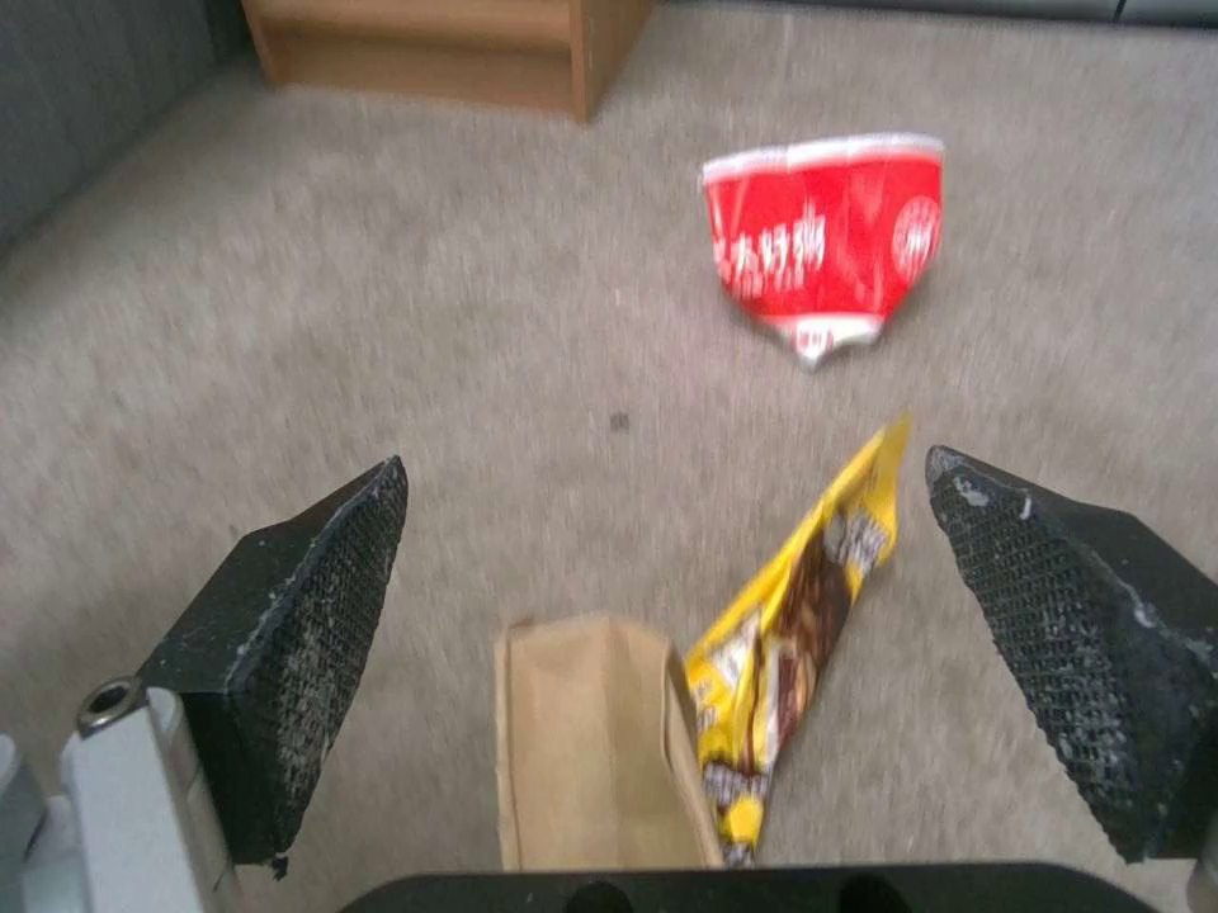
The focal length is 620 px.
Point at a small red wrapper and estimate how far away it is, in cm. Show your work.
Position in the image: (826, 223)
Opposite edges: (717, 266), (940, 234)
Size in the image = sqrt((940 - 717)^2 + (266 - 234)^2) = 225 px
Real size: about 14.6 cm
Depth = focal length * real size / size in the image = 620 * 14.6 / 225 = 40.2 cm
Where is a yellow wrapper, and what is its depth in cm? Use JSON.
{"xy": [755, 667], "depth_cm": 26.2}
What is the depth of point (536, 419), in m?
0.386
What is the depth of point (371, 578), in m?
0.108
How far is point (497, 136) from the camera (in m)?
0.580
